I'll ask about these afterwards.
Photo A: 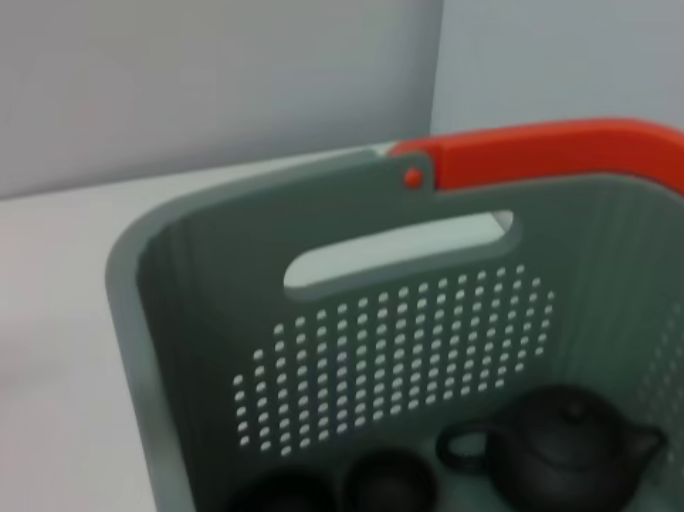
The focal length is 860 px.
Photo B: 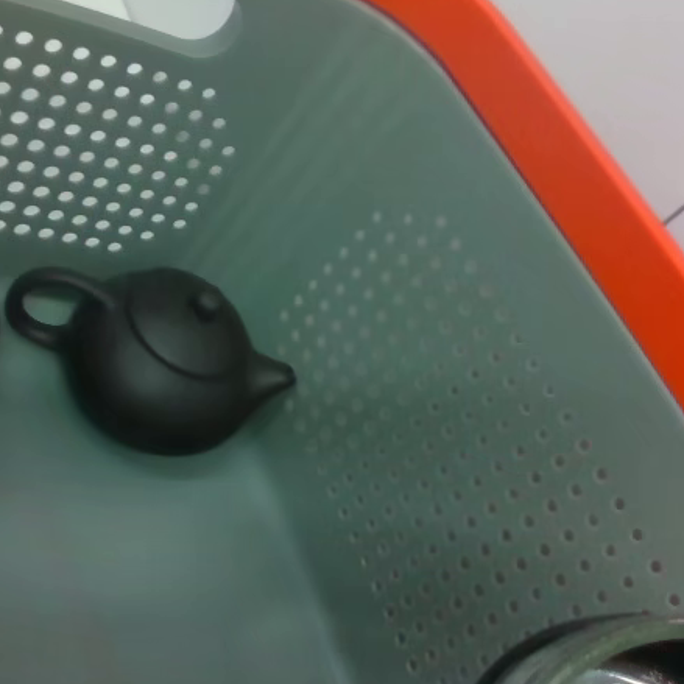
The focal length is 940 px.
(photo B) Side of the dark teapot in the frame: left.
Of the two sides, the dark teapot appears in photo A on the right.
